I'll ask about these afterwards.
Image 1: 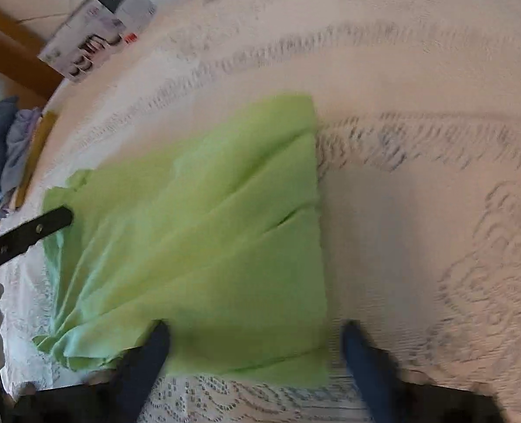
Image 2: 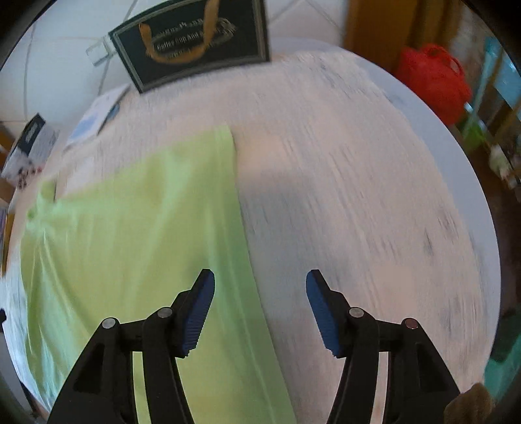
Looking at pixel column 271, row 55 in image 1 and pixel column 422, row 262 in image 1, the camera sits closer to pixel column 422, row 262 in image 1.
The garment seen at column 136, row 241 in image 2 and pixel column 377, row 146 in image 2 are 11.8 inches apart.
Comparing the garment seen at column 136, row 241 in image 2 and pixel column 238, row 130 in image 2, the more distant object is pixel column 238, row 130 in image 2.
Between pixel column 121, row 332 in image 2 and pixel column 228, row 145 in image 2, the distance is 8.2 inches.
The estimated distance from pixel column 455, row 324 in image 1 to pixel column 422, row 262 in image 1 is 1.5 inches.
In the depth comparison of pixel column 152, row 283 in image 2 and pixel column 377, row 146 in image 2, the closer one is pixel column 152, row 283 in image 2.
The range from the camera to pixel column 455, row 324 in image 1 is 3.9 inches.
